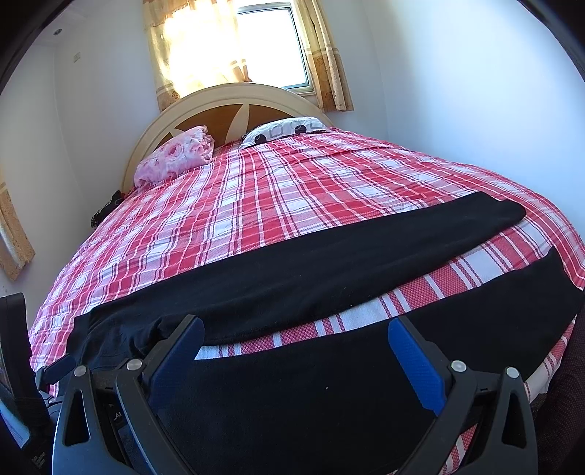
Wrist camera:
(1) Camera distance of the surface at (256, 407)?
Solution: 15.5 centimeters.
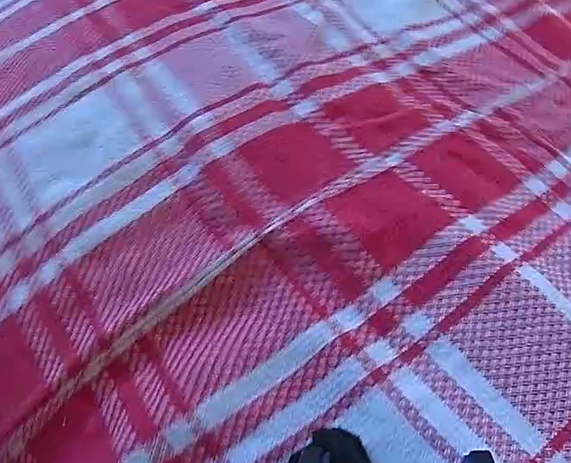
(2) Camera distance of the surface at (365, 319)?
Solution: 14.2 centimeters.
